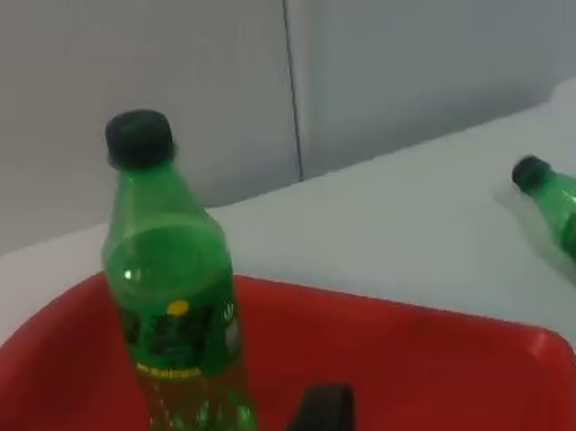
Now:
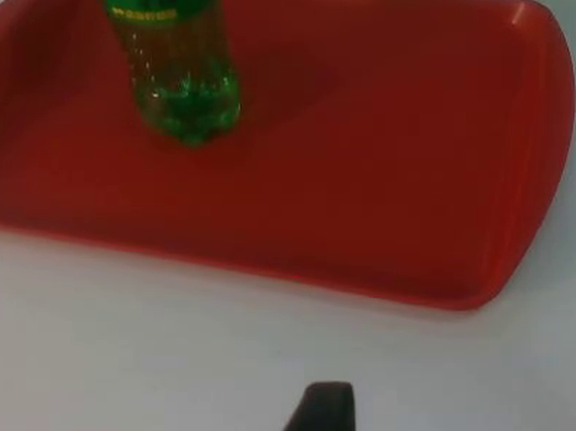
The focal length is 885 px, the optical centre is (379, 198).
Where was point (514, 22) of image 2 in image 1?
[534, 354]
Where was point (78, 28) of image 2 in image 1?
[101, 343]
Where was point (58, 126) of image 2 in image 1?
out of view
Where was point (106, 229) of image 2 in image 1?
out of view
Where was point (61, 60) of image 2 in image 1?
[80, 380]
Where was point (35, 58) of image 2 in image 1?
[54, 379]
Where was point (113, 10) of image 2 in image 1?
[138, 366]
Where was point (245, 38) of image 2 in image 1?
[264, 359]
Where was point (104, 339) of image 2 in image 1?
out of view
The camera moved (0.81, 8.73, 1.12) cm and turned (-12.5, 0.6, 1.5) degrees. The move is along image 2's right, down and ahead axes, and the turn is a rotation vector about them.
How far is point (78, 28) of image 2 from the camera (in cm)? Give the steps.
In image 1: (101, 343)
Lens distortion: small
With the camera's turn undone = (101, 343) rotated by (12.5, -0.6, -1.5) degrees = (96, 156)
Shift in y = 156 - 28 = 128 px
Pixels from centre = 156 - 198 = -42 px
Depth = (focal length × move down - pixels from centre × move ahead) / shift = (885 × 8.73 - (-42) × 1.12) / 128 = (7726.05 - (-47.04)) / 128 = 7773.09 / 128 = 60.7 cm
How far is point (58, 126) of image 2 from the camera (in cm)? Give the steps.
In image 1: out of view, so can't triangulate
Depth ≈ 55.8 cm
